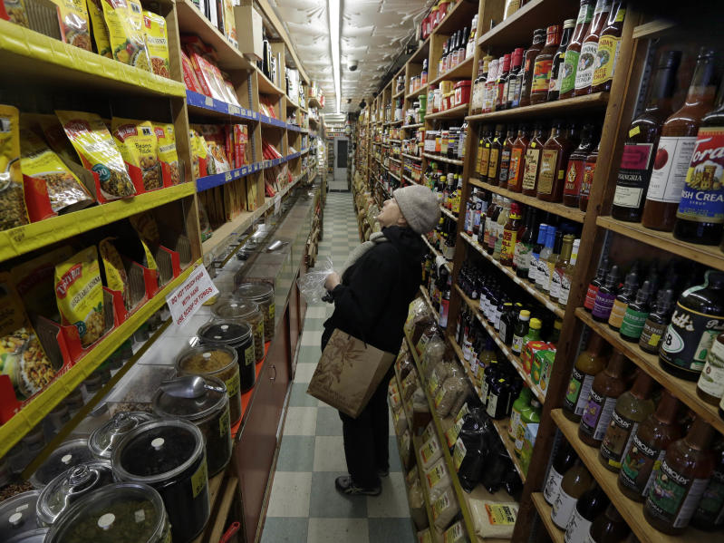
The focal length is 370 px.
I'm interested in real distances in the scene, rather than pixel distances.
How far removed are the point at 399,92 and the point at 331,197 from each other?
33.1 feet

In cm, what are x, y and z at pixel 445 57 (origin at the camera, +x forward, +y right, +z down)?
(305, 68, -176)

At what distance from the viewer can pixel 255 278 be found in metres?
2.51

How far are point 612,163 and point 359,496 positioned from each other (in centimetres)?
228

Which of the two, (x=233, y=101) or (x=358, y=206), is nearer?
(x=233, y=101)

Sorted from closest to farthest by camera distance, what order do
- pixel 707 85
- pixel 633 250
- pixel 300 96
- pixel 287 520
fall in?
pixel 707 85
pixel 633 250
pixel 287 520
pixel 300 96

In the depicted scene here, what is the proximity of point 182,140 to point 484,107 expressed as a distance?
151 centimetres

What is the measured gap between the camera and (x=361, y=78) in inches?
304

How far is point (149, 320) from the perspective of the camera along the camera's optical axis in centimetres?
146

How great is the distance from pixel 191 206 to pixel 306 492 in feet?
6.26

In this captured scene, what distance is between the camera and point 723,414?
756 millimetres

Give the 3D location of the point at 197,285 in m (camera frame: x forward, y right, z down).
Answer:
(1.47, -0.68, 0.06)

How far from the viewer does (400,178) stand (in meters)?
5.06

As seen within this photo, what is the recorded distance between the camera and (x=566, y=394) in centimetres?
130

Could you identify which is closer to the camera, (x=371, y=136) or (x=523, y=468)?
(x=523, y=468)

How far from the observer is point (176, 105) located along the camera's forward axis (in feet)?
4.52

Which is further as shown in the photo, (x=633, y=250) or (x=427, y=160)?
(x=427, y=160)

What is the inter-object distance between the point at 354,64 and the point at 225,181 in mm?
5363

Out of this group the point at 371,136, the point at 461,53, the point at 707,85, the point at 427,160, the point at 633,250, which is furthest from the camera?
the point at 371,136

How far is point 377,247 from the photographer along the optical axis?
1953mm

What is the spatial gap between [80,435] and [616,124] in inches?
75.7

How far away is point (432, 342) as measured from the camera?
2645 millimetres

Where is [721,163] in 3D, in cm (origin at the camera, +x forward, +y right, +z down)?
(79, 74, -22)
